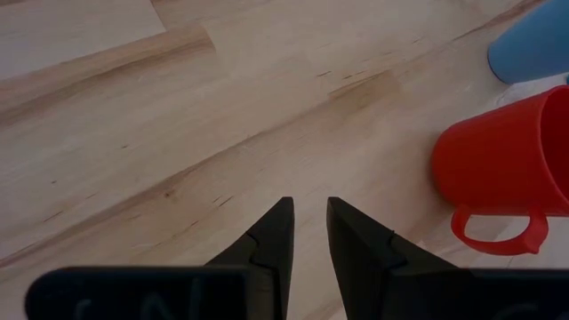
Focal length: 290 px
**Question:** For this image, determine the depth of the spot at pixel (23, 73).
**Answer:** 169mm.

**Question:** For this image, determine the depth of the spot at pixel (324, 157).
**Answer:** 224mm.

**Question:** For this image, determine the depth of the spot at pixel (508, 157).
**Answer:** 184mm.

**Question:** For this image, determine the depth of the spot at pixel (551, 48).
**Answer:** 256mm.

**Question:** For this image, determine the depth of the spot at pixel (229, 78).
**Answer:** 211mm.

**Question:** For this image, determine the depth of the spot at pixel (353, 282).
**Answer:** 77mm.

